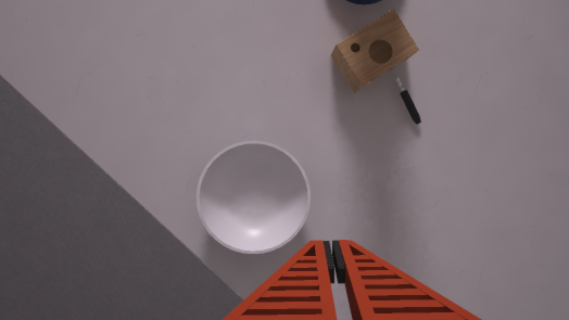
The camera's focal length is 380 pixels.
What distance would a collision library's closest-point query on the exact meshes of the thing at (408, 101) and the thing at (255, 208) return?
13.7 cm
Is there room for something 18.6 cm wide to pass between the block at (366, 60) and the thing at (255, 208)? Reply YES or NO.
NO
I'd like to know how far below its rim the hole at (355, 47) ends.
0.9 cm
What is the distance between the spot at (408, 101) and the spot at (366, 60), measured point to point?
7.0 cm
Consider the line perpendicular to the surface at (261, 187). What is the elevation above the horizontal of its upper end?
90°
